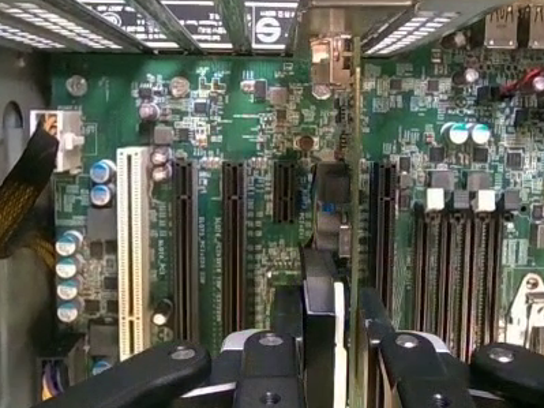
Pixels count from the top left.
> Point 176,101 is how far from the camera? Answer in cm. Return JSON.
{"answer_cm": 22.1}
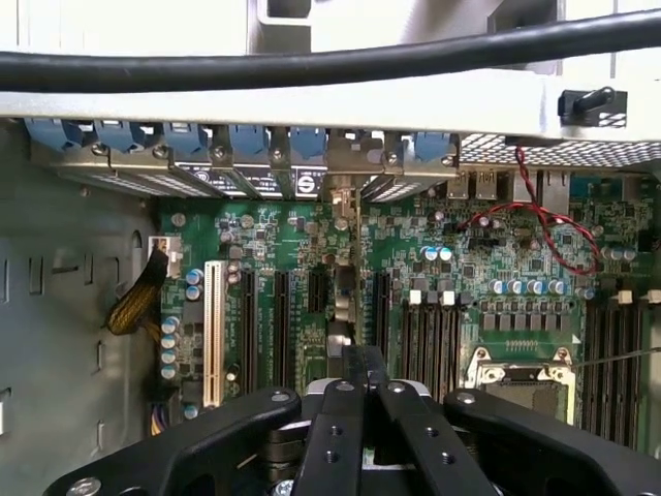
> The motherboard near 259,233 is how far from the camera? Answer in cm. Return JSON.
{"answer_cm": 25.4}
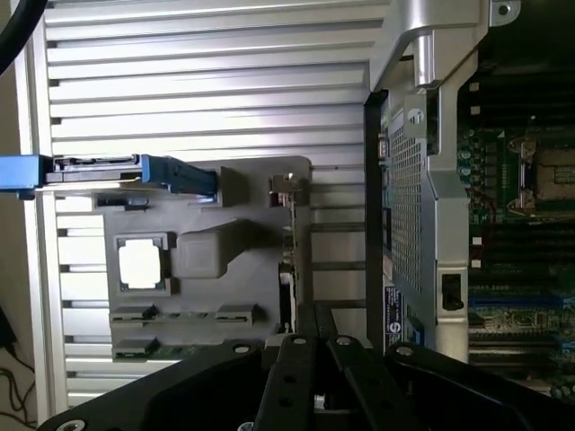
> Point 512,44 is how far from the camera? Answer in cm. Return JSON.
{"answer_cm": 25.8}
